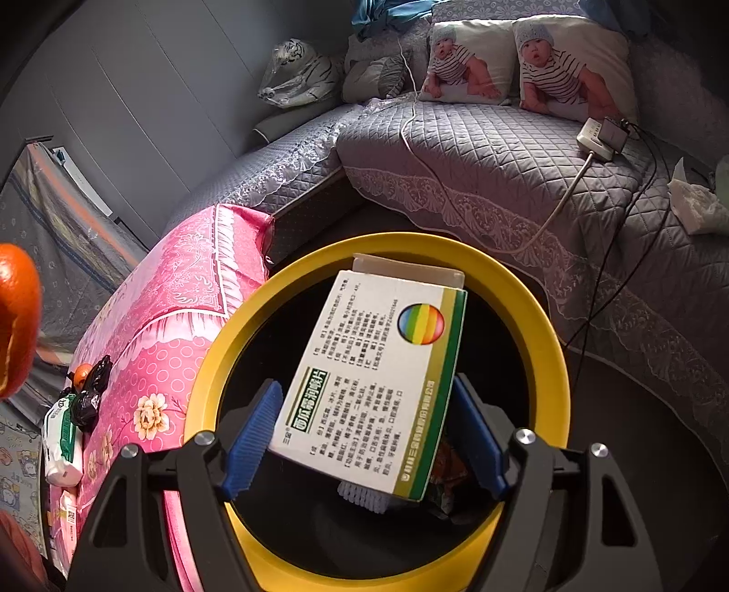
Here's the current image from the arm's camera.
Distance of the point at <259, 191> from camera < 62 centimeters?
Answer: no
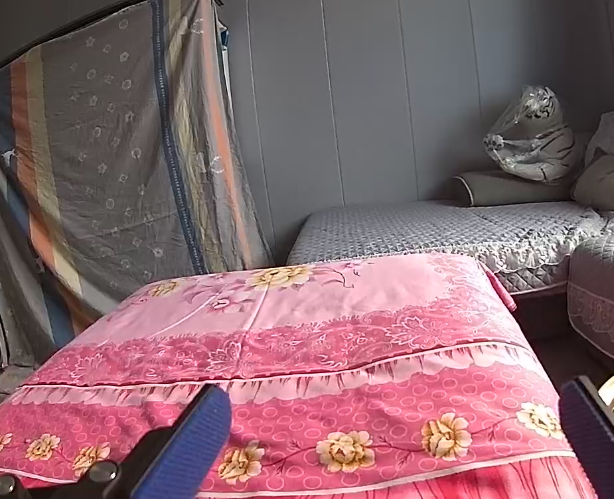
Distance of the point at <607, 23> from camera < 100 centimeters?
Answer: no
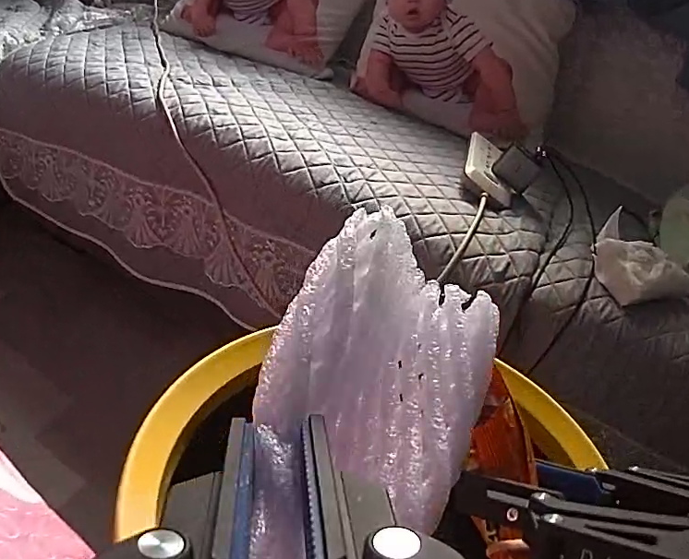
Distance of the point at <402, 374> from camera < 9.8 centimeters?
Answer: no
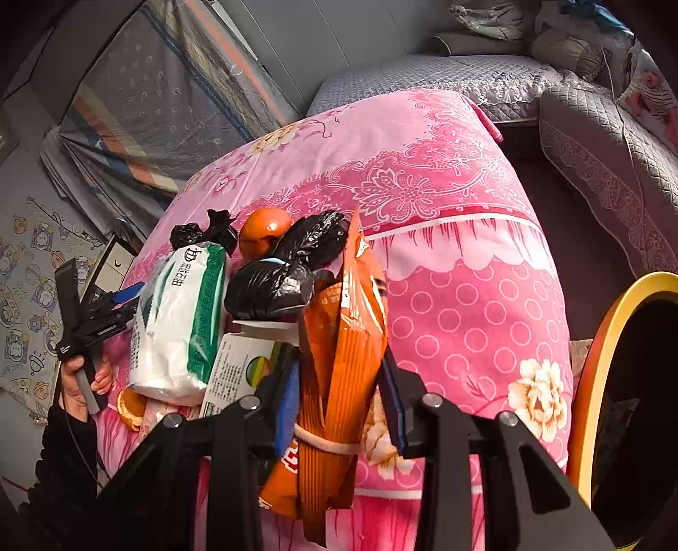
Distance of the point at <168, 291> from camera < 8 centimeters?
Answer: no
